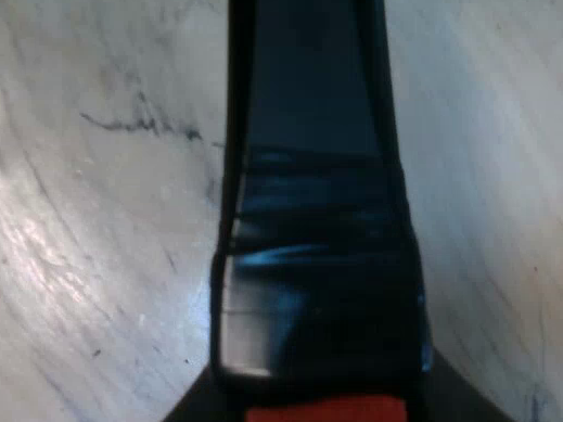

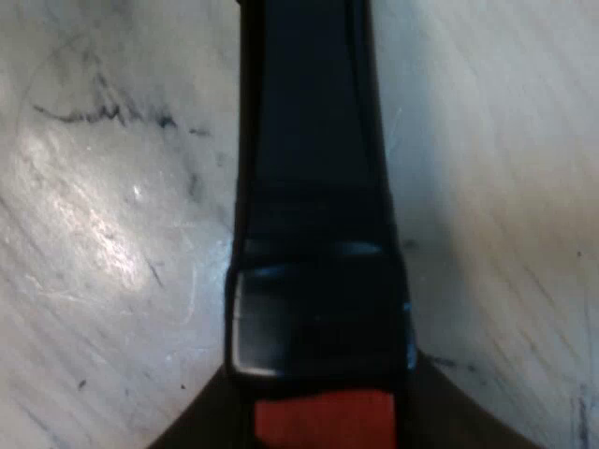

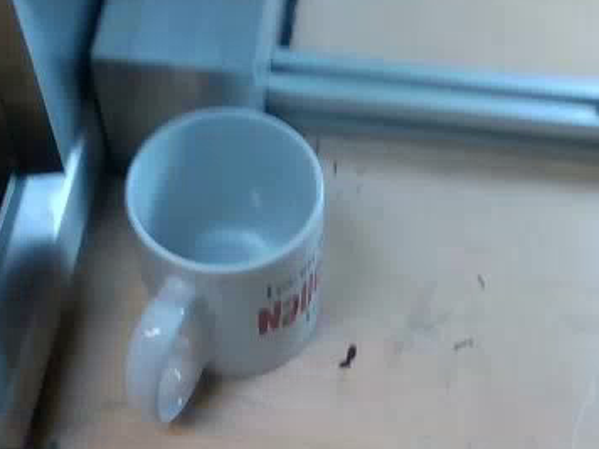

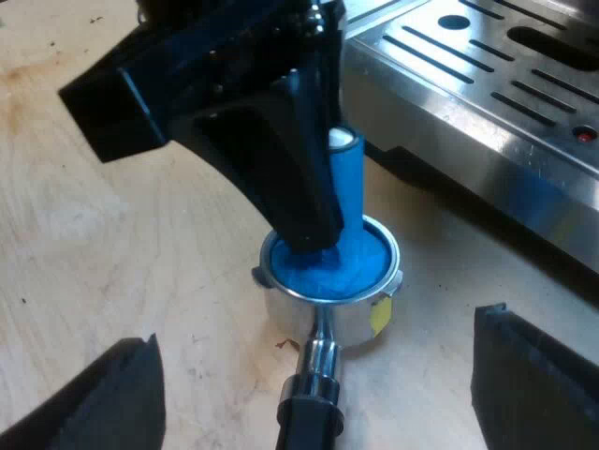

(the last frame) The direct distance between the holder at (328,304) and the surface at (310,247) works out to 2.4 cm.
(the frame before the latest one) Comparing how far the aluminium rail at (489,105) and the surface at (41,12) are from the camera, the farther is the aluminium rail at (489,105).
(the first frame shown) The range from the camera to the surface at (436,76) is 17.8 cm.
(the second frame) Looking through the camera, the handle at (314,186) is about 8.3 cm away.
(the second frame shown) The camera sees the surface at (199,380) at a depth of 12.7 cm.
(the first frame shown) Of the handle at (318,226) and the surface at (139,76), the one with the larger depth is the surface at (139,76).
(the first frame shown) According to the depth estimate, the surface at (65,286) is 17.1 cm from the camera.
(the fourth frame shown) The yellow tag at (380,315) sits 23.9 cm from the camera.
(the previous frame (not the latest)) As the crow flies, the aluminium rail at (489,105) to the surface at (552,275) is 9.4 cm.
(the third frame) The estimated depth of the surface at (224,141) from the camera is 45.0 cm.
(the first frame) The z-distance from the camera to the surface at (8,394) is 16.7 cm.
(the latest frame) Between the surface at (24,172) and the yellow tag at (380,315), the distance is 25.1 cm.
